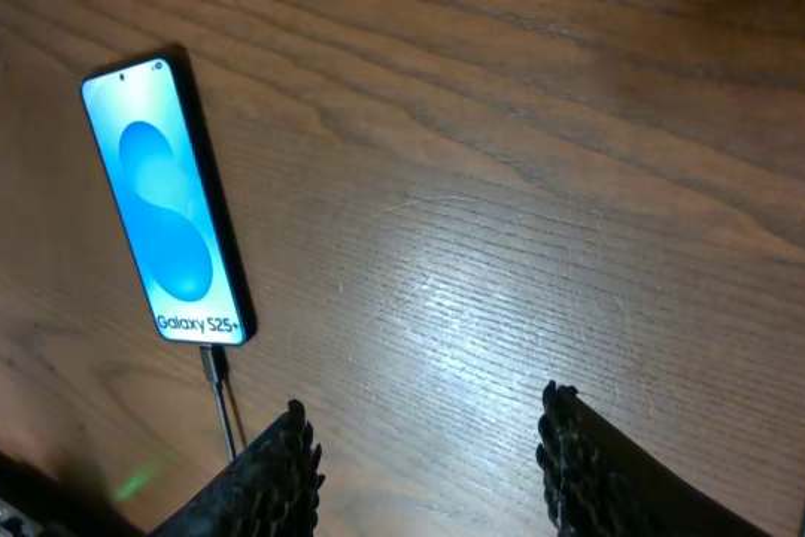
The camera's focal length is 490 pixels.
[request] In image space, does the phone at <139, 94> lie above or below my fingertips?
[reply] The phone at <139, 94> appears above the fingertips in the frame.
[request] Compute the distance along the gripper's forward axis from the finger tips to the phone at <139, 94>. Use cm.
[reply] The phone at <139, 94> is 18.6 centimeters ahead.
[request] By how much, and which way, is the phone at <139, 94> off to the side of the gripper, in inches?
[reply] Close to 5.5 inches left.
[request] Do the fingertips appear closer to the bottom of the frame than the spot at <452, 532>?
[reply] No.
